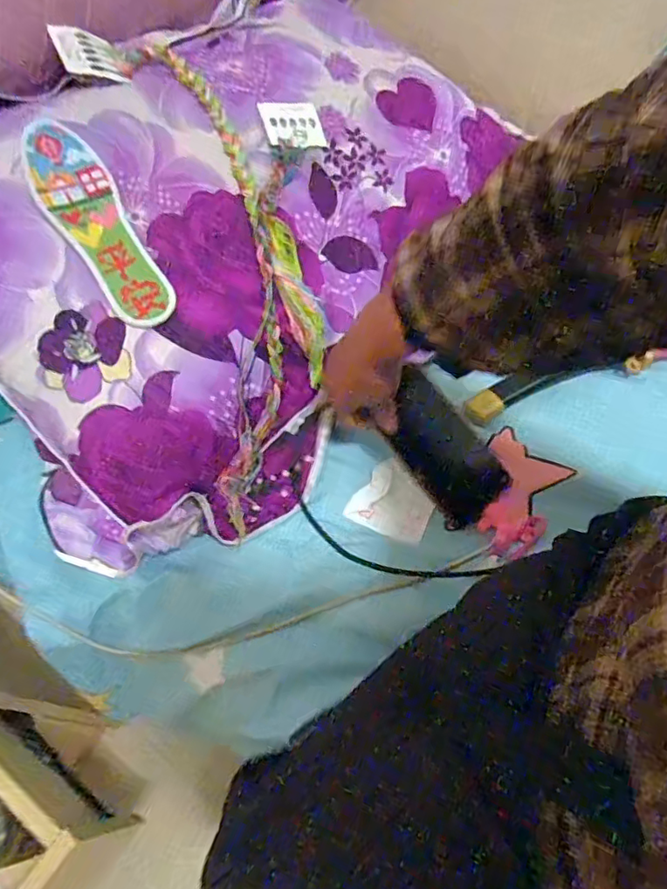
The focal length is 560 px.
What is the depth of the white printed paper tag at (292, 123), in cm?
60.0
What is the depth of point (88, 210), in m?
0.503
